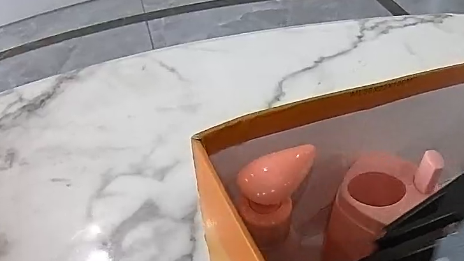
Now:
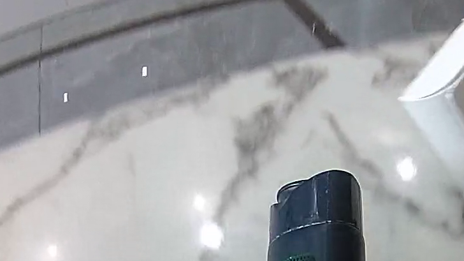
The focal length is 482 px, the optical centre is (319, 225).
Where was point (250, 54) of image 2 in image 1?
hidden
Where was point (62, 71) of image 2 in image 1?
[173, 30]
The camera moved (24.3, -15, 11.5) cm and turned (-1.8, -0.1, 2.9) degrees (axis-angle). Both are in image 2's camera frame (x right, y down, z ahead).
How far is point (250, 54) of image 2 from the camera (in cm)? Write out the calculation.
Same point in image 1: hidden, so can't triangulate
Depth ≈ 116.1 cm
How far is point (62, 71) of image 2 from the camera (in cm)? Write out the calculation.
Same point in image 1: (173, 30)
Lens distortion: too large to triangulate
Depth ≈ 109.3 cm
